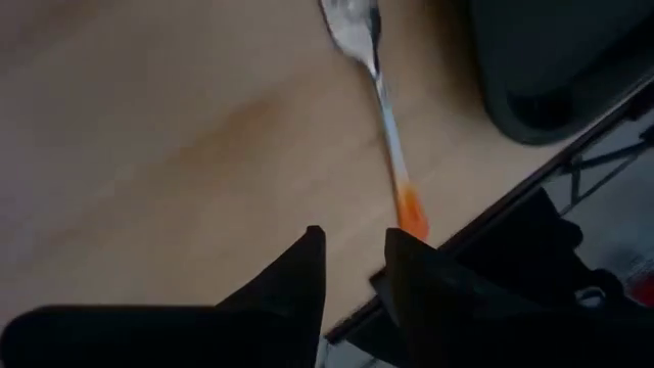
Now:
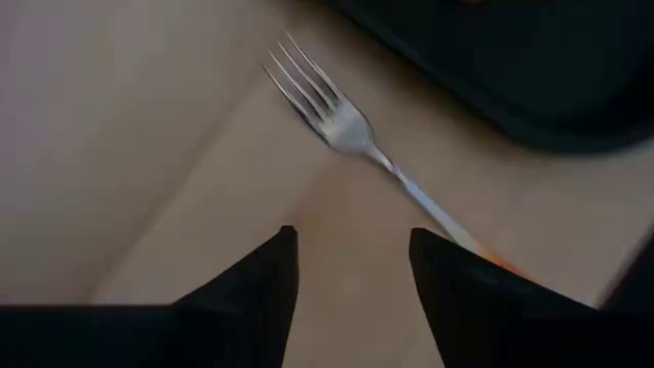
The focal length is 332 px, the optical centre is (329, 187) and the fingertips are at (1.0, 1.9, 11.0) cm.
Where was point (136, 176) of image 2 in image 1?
out of view
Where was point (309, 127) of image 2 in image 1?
[319, 7]
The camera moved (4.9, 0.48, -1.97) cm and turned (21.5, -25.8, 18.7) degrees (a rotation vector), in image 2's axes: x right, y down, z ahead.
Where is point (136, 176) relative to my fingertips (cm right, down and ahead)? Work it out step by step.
In image 1: out of view, so can't triangulate
Depth ≈ 14.9 cm
Right of the camera = (x − centre x) × depth ÷ focal length = (136 − 329) × 14.9 ÷ 332 = -8.7 cm
Down from the camera = (y − centre y) × depth ÷ focal length = (176 − 187) × 14.9 ÷ 332 = -0.5 cm
Offset = (right, down, depth) − fingertips = (-8.7, -0.5, 14.9) − (1.0, 1.9, 11.0) = (-9.7, -2.4, 3.9) cm
Between the fingers? no
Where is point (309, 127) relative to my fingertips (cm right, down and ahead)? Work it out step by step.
In image 1: (319, 7)
Lens distortion: small
Without the rotation = (319, 7) rotated by (-21.5, 25.8, -18.7) degrees = (431, 128)
Shift in x = 431 − 309 = 122 px
Pixels from centre = 431 − 329 = 102 px
Depth = (focal length × move right − pixels from centre × move ahead) ÷ shift = (332 × 4.9 − 102 × (-1.97)) ÷ 122 = (1626.8 − (-200.94)) ÷ 122 = 1827.74 ÷ 122 = 15.0 cm
Right of the camera = (x − centre x) × depth ÷ focal length = (309 − 329) × 15.0 ÷ 332 = -0.9 cm
Down from the camera = (y − centre y) × depth ÷ focal length = (127 − 187) × 15.0 ÷ 332 = -2.7 cm
Offset = (right, down, depth) − fingertips = (-0.9, -2.7, 15.0) − (1.0, 1.9, 11.0) = (-1.9, -4.6, 4.0) cm
Between the fingers? no
